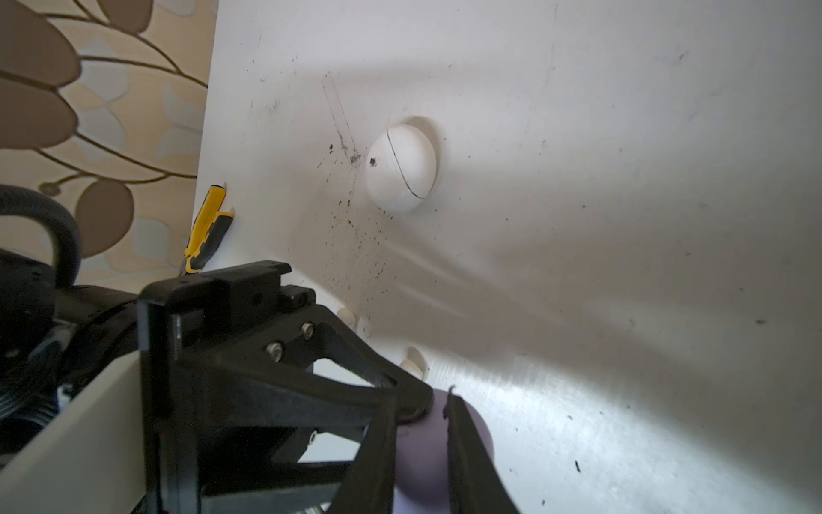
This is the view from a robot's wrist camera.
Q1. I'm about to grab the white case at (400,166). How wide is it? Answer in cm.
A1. Approximately 4.8 cm.

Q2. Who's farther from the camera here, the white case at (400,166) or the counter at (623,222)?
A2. The white case.

